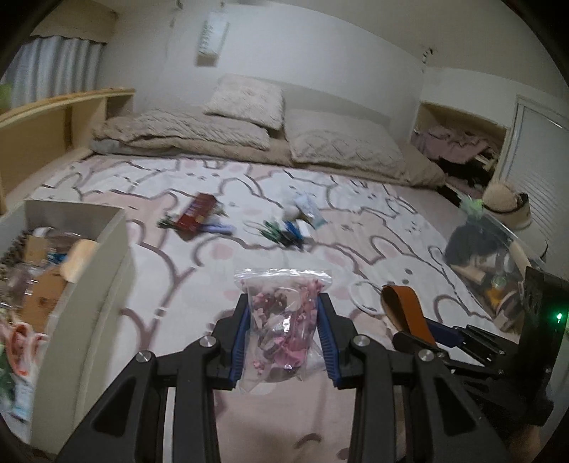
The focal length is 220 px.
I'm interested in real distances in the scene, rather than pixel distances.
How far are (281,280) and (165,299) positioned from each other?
23.0 cm

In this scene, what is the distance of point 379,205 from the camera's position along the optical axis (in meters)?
0.728

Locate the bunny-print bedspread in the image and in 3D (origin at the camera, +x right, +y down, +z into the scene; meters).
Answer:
(373, 221), at (0.272, -0.070, 0.611)

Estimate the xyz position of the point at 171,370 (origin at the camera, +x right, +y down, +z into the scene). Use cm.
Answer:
(-4.1, 4.7, 6.4)

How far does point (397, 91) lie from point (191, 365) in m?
1.767

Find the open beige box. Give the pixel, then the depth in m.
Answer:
(96, 271), 0.169 m

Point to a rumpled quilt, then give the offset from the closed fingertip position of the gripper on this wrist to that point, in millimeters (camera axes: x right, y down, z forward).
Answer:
(178, 132), offset (-427, -496, 609)

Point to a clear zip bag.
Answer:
(283, 322)

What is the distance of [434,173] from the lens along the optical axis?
3.464ft

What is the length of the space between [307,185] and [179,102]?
96.9 cm

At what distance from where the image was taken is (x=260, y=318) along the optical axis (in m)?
0.110

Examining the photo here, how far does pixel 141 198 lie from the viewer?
1.581ft

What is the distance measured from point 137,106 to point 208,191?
103.6 centimetres

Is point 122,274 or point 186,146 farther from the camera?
point 186,146

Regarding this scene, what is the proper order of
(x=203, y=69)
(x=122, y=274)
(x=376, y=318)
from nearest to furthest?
(x=122, y=274), (x=376, y=318), (x=203, y=69)

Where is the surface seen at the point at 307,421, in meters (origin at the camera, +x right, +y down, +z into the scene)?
(0.026, 0.185, 0.174)

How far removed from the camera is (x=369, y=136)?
102.1cm

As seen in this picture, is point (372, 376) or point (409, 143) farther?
point (409, 143)

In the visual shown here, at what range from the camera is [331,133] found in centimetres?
94.2

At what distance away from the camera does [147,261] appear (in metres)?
0.321

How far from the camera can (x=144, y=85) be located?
2.774ft
